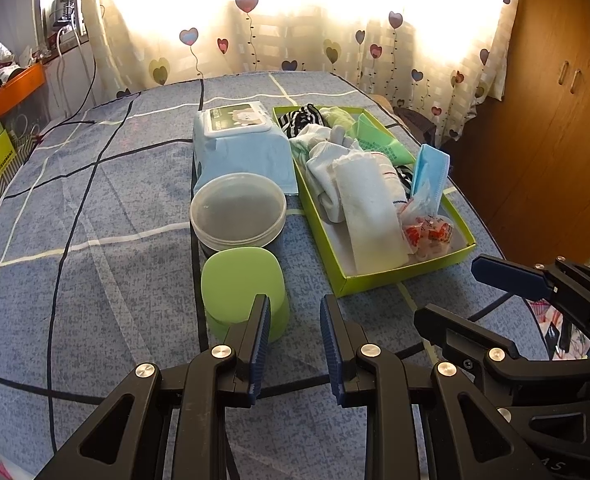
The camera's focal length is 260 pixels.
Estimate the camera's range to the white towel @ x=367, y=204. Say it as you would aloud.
nineteen centimetres
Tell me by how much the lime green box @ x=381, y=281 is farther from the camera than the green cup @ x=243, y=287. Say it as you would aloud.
six centimetres
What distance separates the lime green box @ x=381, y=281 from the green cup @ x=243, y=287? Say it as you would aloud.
twelve centimetres
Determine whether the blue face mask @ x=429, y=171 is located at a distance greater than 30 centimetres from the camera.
nope
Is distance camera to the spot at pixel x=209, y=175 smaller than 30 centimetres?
yep
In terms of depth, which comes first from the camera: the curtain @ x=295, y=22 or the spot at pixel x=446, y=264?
the spot at pixel x=446, y=264
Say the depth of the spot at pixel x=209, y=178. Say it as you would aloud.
twenty-one centimetres
